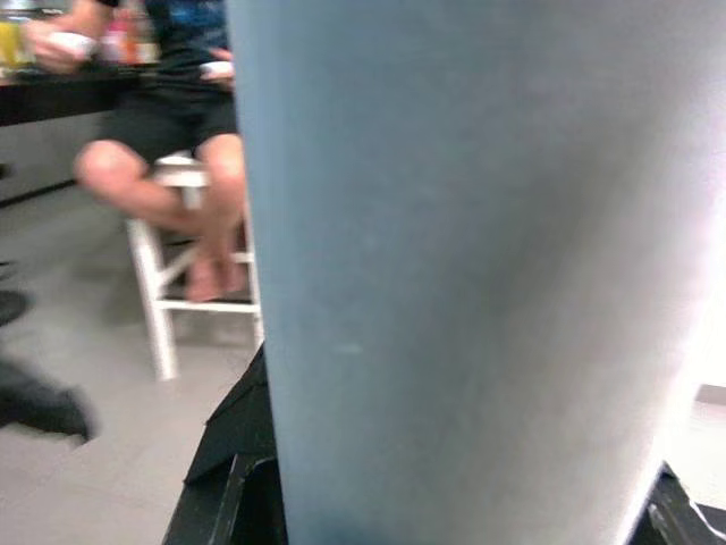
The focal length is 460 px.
- Point to a leg, then give the depth in millimeters.
- column 454, row 273, 46 mm
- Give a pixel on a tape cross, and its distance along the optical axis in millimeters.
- I don't see any tape cross in this image.
- Point column 277, row 452 closer than 100 mm to the lens? Answer yes or no.
- Yes
